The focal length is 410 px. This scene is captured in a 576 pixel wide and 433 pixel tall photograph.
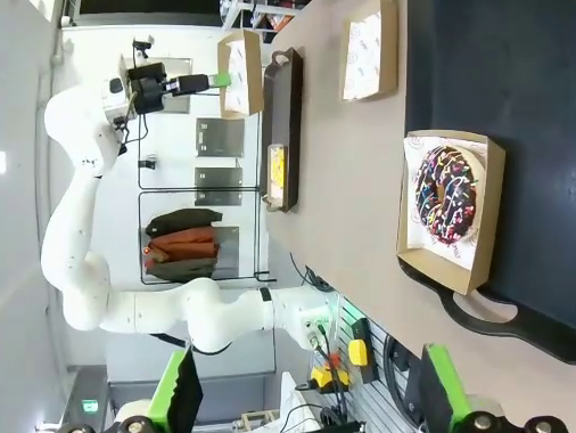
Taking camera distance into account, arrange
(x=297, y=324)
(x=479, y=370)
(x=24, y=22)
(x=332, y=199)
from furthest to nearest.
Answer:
(x=24, y=22) → (x=297, y=324) → (x=332, y=199) → (x=479, y=370)

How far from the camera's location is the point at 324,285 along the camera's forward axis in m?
1.111

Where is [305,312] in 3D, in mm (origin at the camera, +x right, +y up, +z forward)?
(47, -258, 1092)

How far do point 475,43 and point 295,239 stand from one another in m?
0.672

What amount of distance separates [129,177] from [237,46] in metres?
3.751

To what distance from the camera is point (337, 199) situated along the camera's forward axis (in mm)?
735

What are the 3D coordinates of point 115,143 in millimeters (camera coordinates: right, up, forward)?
(-310, 135, 695)

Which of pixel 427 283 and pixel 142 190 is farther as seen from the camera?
pixel 142 190

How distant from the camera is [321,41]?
79.3cm

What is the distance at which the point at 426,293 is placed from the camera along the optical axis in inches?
18.76

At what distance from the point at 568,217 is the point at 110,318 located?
90.1cm

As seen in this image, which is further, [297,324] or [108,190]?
[108,190]

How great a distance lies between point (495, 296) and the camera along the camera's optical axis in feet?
1.145

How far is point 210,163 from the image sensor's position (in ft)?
14.150

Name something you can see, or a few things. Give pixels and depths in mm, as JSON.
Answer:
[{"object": "purple donut", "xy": [446, 195], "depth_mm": 367}]

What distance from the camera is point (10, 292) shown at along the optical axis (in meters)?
2.741

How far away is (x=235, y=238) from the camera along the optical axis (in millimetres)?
4482

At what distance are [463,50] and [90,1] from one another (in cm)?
465.6
